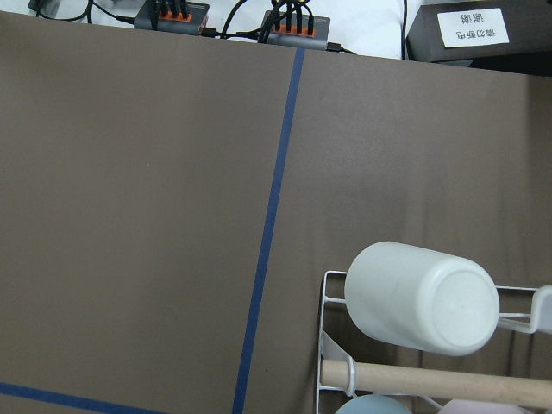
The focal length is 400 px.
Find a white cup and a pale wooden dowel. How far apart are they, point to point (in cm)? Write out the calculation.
White cup: at (417, 297), depth: about 23.3 cm
Pale wooden dowel: at (378, 379), depth: about 20.9 cm
Gap in the image plane: about 4.7 cm
Depth gap = 23.3 - 20.9 = 2.4 cm
Distance = sqrt(gap in the image plane^2 + depth gap^2) = sqrt(4.7^2 + 2.4^2) = 5.3 cm
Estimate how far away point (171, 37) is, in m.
0.459
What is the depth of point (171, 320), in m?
0.387
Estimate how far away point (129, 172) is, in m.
0.424
